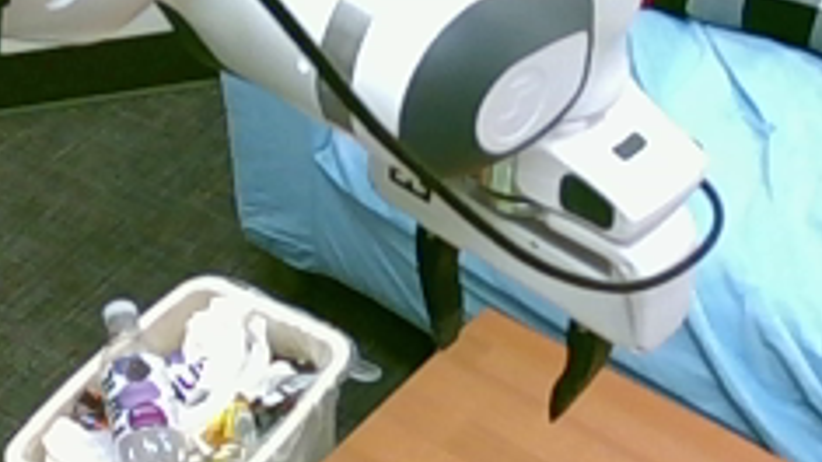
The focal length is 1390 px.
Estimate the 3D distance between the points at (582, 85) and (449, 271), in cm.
21.8
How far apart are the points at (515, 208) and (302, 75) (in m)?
0.178
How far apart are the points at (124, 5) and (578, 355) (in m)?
0.435
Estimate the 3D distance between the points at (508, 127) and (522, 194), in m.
0.127
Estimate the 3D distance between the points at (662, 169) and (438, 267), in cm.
18.5
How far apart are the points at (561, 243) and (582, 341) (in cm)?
6.7
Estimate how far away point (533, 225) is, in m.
0.735
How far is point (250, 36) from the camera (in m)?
0.614
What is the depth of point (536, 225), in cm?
73.4
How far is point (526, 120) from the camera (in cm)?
59.6
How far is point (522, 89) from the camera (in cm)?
58.1
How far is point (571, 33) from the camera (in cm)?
58.3
